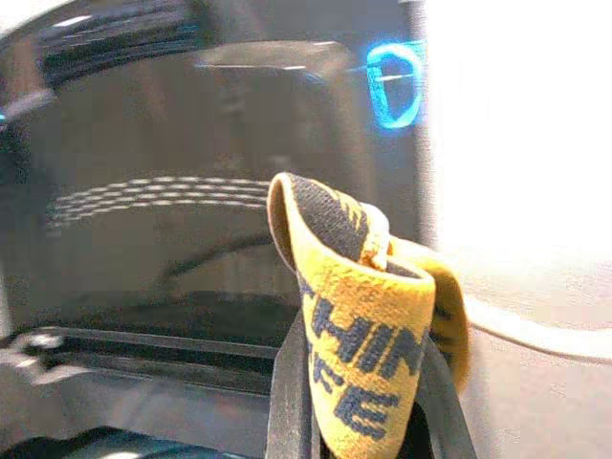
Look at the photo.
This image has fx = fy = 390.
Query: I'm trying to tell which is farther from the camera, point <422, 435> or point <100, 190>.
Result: point <100, 190>
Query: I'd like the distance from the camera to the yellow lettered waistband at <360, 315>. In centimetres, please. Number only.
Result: 5.6
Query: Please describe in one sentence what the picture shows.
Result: A gripper holds a folded yellow fabric band with dark lettering in front of a blurred, shiny dark grey object beside a pale surface.
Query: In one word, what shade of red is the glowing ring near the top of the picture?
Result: Blue
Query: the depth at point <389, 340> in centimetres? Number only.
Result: 5.6
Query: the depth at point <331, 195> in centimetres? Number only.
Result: 7.1
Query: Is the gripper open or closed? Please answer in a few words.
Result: Closed on the fabric.
